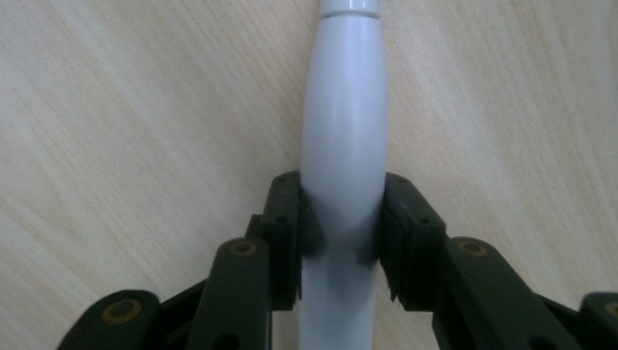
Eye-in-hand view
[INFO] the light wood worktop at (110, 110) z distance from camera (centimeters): 11
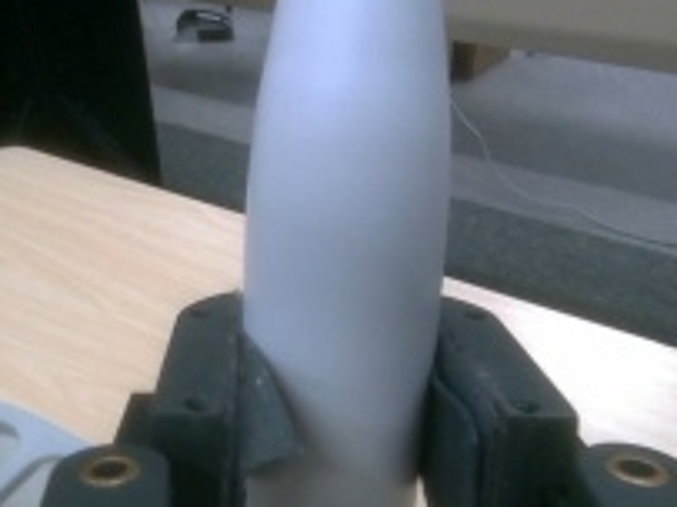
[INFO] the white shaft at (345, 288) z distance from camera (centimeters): 8
